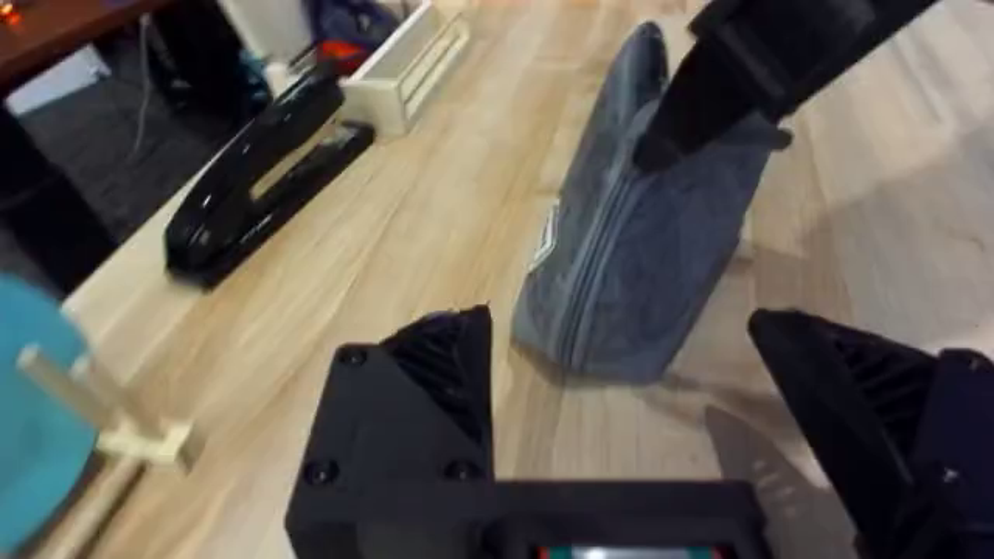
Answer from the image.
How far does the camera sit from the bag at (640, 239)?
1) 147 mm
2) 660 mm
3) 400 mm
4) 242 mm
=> 4
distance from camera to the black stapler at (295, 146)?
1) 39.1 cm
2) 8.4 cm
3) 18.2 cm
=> 1
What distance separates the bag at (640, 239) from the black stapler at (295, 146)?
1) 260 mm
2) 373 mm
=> 1
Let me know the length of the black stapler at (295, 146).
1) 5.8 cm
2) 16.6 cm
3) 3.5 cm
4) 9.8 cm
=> 2
